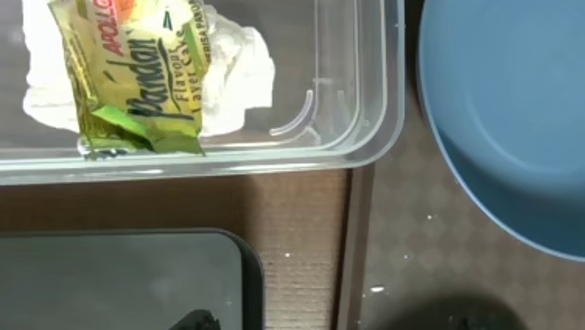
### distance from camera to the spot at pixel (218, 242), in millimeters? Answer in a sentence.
In camera coordinates, the spot at pixel (218, 242) has a depth of 273 mm.

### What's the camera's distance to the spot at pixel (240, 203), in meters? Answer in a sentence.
In this image, the depth of the spot at pixel (240, 203) is roughly 0.275 m.

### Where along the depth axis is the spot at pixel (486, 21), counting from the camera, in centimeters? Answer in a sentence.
Seen from the camera, the spot at pixel (486, 21) lies at a depth of 27.8 cm.

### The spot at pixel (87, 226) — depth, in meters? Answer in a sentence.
The z-distance from the camera to the spot at pixel (87, 226) is 0.268 m.

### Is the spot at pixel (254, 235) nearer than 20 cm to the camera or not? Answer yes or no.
no

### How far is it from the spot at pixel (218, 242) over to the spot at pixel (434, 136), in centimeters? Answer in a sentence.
The distance separating the spot at pixel (218, 242) and the spot at pixel (434, 136) is roughly 12.6 cm.

